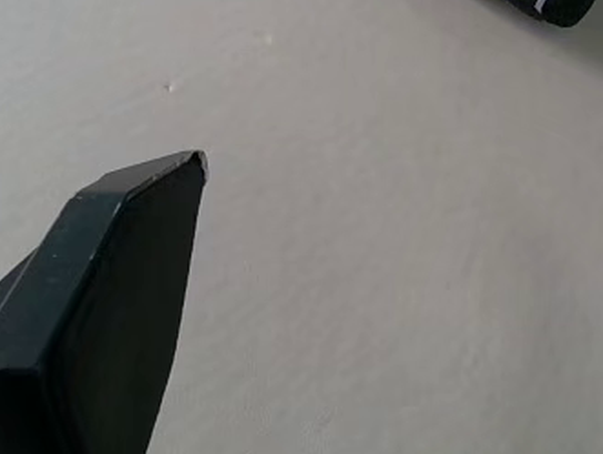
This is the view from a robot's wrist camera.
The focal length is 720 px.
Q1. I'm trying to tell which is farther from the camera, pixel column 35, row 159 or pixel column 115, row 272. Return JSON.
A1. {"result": "pixel column 35, row 159"}

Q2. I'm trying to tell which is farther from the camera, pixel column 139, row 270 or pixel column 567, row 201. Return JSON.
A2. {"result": "pixel column 567, row 201"}

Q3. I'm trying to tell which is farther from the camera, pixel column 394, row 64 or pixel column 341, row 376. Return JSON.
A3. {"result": "pixel column 394, row 64"}

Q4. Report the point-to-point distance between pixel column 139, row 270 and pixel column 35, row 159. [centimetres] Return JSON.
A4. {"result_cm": 10}

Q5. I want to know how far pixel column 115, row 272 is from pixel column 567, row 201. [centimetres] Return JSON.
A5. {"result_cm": 13}

